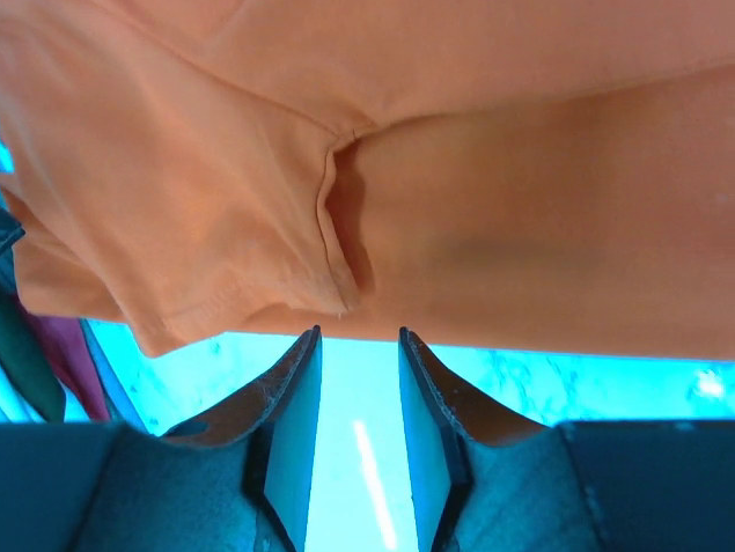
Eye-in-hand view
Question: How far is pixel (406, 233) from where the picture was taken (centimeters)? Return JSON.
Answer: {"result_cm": 16.3}

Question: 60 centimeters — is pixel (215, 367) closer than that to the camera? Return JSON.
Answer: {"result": true}

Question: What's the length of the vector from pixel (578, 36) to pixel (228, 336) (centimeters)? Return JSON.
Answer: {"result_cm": 19.4}

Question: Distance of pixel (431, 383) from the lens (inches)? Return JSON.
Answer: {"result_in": 3.8}

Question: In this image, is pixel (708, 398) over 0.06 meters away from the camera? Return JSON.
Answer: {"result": true}

